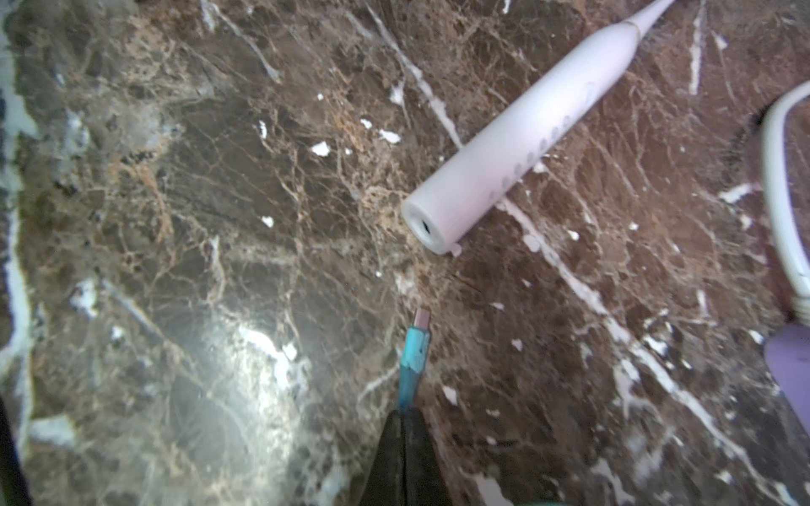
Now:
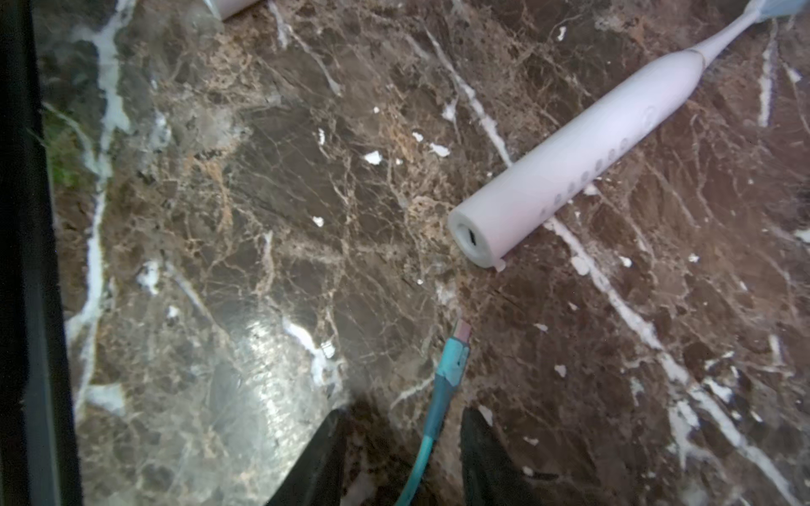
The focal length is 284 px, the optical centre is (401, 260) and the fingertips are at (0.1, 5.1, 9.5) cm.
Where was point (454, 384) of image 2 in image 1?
[418, 371]
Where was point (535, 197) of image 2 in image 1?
[483, 182]
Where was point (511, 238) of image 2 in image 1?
[463, 224]
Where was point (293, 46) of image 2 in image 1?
[222, 28]
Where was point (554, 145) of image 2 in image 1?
[501, 126]
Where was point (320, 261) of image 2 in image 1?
[274, 263]
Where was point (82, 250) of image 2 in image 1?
[0, 277]
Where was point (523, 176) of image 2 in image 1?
[471, 160]
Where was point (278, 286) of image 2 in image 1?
[231, 294]
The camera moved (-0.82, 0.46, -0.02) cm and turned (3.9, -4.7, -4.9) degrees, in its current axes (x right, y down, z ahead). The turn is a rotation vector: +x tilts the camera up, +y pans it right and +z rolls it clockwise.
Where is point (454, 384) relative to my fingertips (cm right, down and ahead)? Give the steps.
Match in image 1: (418, 371)
Lens distortion: small
Without the rotation = (418, 371) rotated by (-3.9, 4.7, 4.9) degrees = (432, 397)
Disparity in x = 432 - 454 = -22 px
Pixels from centre = 432 - 401 = 31 px
Depth = (focal length · move right - pixels from centre · move ahead) / disparity = (284 · (-0.82) - 31 · (-0.02)) / (-22) = (-232.88 - (-0.62)) / (-22) = -232.26 / (-22) = 10.6 cm
Right of the camera ≈ 2.0 cm
Down from the camera ≈ 4.3 cm
From the fingertips = (right, down, depth) - fingertips = (2.0, 4.3, 10.6) - (0.1, 5.1, 9.5) = (1.9, -0.8, 1.1) cm
If I closed now, would that point be between the fingertips? maybe
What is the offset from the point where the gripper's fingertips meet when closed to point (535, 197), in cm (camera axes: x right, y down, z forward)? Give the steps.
Match in image 1: (483, 182)
Lens distortion: small
Without the rotation = (483, 182) rotated by (-3.9, 4.7, 4.9) degrees = (513, 209)
Disparity in x = 513 - 535 = -22 px
Pixels from centre = 513 - 401 = 112 px
Depth = (focal length · move right - pixels from centre · move ahead) / disparity = (284 · (-0.82) - 112 · (-0.02)) / (-22) = (-232.88 - (-2.24)) / (-22) = -230.64 / (-22) = 10.5 cm
Right of the camera = (x - centre x) · depth / focal length = (535 - 401) · 10.5 / 284 = 5.0 cm
Down from the camera = (y - centre y) · depth / focal length = (197 - 260) · 10.5 / 284 = -2.3 cm
From the fingertips = (right, down, depth) - fingertips = (5.0, -2.3, 10.5) - (0.1, 5.1, 9.5) = (4.9, -7.4, 1.0) cm
If I closed now, would that point be between the fingertips? no
